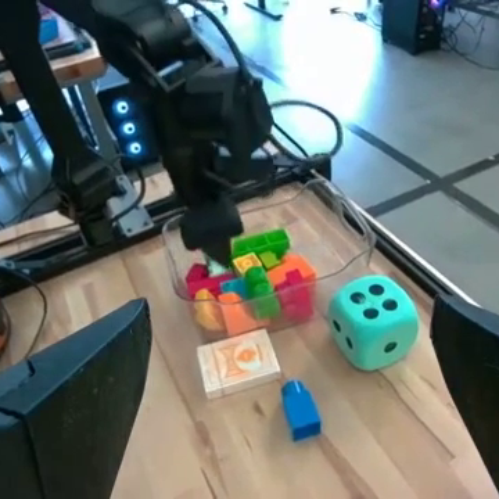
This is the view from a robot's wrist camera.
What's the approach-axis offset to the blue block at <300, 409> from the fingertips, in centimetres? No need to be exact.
29

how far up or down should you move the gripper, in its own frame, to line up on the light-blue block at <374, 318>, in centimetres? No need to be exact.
20 down

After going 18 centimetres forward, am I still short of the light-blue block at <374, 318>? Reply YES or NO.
YES

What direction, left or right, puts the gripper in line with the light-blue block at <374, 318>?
right

